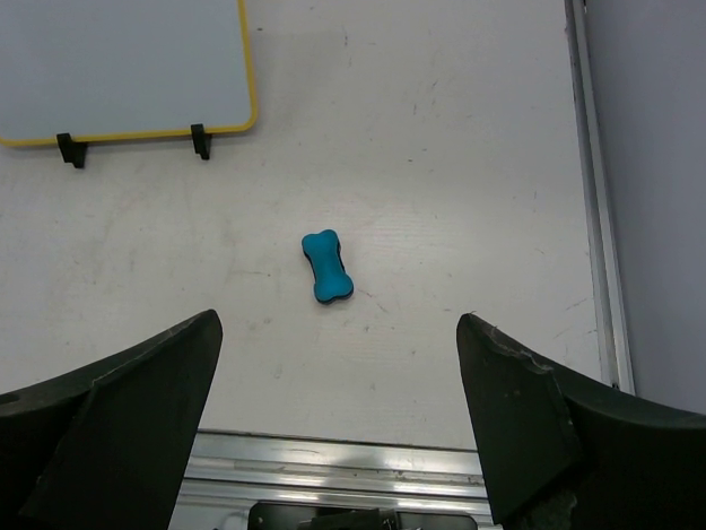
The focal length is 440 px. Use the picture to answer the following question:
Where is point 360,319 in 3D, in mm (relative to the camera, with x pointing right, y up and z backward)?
(8, -55, -445)

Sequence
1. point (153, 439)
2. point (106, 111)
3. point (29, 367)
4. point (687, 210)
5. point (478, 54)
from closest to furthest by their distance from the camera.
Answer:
point (153, 439)
point (687, 210)
point (29, 367)
point (106, 111)
point (478, 54)

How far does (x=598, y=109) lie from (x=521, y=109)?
96 mm

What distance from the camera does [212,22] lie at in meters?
0.455

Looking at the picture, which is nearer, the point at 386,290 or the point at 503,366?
the point at 503,366

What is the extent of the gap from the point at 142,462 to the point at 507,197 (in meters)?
0.458

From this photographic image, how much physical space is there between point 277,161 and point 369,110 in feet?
0.411

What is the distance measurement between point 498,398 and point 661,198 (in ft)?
1.386

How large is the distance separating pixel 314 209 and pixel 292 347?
151 mm

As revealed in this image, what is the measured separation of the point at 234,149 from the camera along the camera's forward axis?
0.512 meters

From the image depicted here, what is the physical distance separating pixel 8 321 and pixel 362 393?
0.373 m

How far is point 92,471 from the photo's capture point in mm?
78

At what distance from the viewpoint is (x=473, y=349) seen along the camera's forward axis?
0.423ft

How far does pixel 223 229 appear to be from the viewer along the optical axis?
0.481m

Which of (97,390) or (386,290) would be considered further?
(386,290)

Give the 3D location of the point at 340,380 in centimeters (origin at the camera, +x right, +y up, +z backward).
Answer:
(-1.2, -11.2, -42.6)

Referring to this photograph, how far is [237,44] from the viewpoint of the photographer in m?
0.463

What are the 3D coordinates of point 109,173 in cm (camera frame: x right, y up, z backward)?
(-28.0, 10.5, -50.8)

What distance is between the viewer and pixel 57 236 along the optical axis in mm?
484

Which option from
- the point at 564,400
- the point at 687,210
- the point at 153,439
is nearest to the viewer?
the point at 564,400

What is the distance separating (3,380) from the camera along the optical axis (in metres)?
0.436

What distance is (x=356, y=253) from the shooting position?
467mm

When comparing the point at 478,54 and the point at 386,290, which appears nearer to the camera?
the point at 386,290
